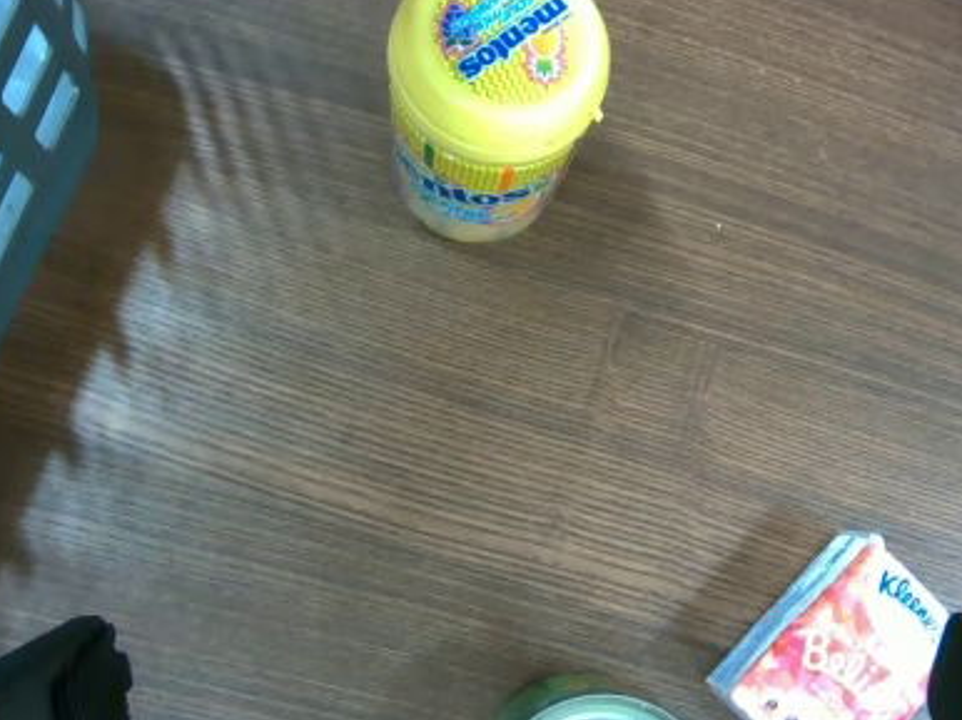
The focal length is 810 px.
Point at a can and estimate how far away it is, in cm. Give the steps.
Location: (497, 53)
Edge pixels: (392, 93), (604, 93)
Size in the image = 604 - 392 = 212 px
Actual size ≈ 5.4 cm
Depth = focal length × actual size / size in the image = 810 × 5.4 / 212 = 20.6 cm
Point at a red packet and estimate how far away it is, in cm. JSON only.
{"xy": [823, 671], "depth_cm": 25.2}
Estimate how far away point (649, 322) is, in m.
0.29
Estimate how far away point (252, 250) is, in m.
0.28
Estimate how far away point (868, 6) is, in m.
0.33
